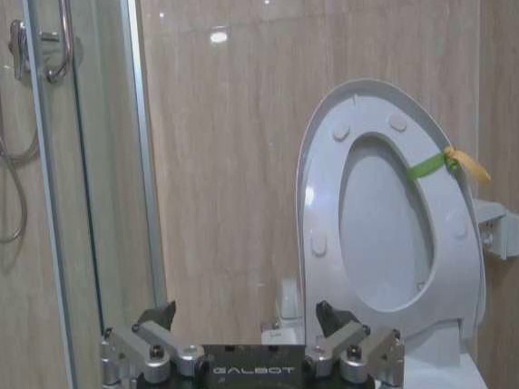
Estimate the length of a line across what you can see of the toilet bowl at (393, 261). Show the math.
True span ≈ 37.7 cm
Edges: (300, 277), (480, 247)
Span in pixels = √((480 − 300)² + (277 − 247)²) = 182 px
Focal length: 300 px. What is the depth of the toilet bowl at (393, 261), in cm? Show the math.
Distance = focal length × true span ÷ span in pixels = 300 × 37.7 ÷ 182 = 62.1 cm
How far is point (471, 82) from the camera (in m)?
0.942
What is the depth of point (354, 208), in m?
0.702
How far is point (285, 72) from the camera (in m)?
0.948
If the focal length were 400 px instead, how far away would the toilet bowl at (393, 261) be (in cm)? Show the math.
Distance = focal length × true span ÷ span in pixels = 400 × 37.7 ÷ 182 = 82.9 cm
